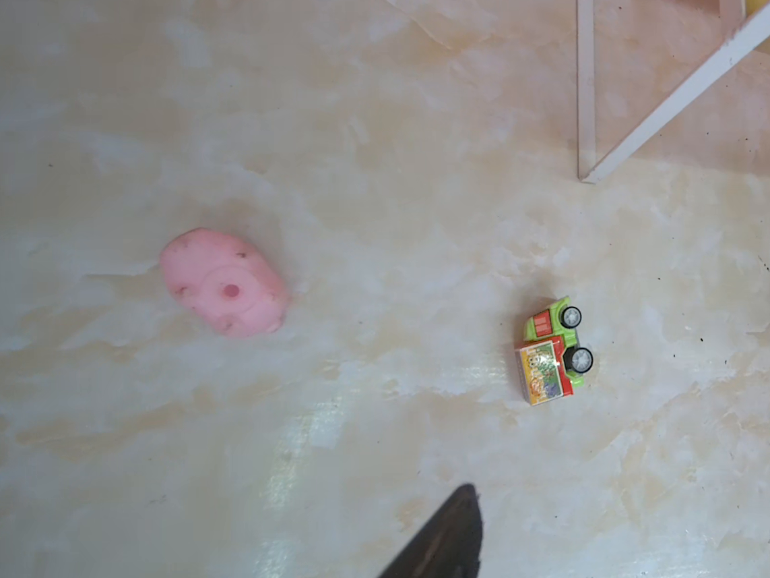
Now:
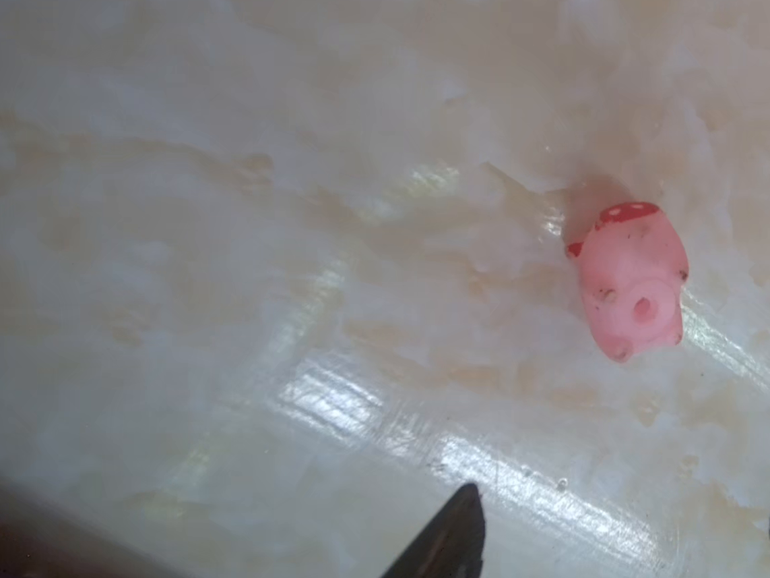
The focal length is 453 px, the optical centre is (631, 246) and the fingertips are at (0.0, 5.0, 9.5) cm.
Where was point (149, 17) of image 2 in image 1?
out of view
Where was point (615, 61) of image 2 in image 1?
[157, 169]
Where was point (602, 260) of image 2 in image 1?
[171, 275]
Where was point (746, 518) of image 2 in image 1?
[469, 400]
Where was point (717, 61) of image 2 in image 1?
[240, 133]
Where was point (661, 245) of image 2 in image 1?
[210, 244]
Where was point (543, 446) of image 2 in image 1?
[248, 438]
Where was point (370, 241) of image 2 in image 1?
[14, 369]
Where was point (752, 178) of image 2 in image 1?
[316, 184]
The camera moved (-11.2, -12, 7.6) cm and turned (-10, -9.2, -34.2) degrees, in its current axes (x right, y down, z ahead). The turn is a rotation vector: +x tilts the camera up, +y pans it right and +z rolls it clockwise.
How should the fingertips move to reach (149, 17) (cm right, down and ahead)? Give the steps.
Match in image 1: out of view, so can't triangulate
Depth by eye ≈ 10.8 cm
Right of the camera ≈ -11.5 cm
Down from the camera ≈ -5.1 cm
Offset = (right, down, depth) − fingertips = (-11.5, -5.1, 10.8) − (0.0, 5.0, 9.5) = (-11.5, -10.1, 1.3) cm
Between the fingers? no
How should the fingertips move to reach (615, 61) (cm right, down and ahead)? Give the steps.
Match in image 1: (157, 169)
Lens distortion: small
Corrected for the turn = (157, 169) rotated by (10, 9.2, 34.2) degrees = (387, -124)
Shift in x = 387 − 615 = -228 px
Pixels from centre = 387 − 631 = -244 px
Depth = (focal length × move right − pixels from centre × move ahead) / shift = (453 × (-11.2) − (-244) × 7.6) / (-228) = (-5073.6 − (-1854.4)) / (-228) = -3219.2 / (-228) = 14.1 cm
Right of the camera ≈ -0.5 cm
Down from the camera ≈ -5.4 cm
Offset = (right, down, depth) − fingertips = (-0.5, -5.4, 14.1) − (0.0, 5.0, 9.5) = (-0.5, -10.4, 4.6) cm
Between the fingers? no
